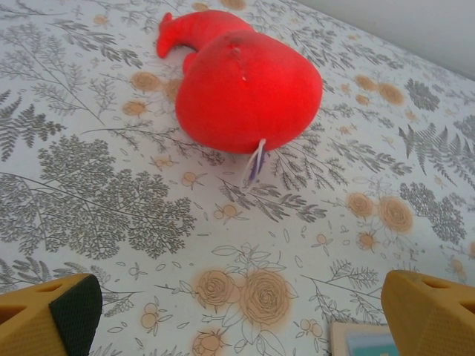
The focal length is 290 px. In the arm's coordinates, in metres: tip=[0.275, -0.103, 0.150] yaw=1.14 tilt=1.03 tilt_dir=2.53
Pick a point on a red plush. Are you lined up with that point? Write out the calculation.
Red plush: pixel (249, 89)
Where the gripper would land if lowered straight down: (187, 327)
Error right in the image ≈ 0.022 m
Error up in the image ≈ 0.149 m
Image right, in the arm's axes = (cos(yaw), sin(yaw)) = (cos(1.14), sin(1.14)) = (0.418, 0.909)
Image up, in the arm's axes = (-sin(yaw), cos(yaw)) = (-0.909, 0.418)
Move = error right * image right + error up * image up = 0.022 * (0.418, 0.909) + 0.149 * (-0.909, 0.418) = (-0.126, 0.082) m
Goal = tip + move = (0.275, -0.103) + (-0.126, 0.082) = (0.149, -0.021) m
Distance to move = sqrt((-0.126)^2 + 0.082^2) = 0.150 m
Lined up (within 0.02 m)? 0.150 >= 0.02, so no
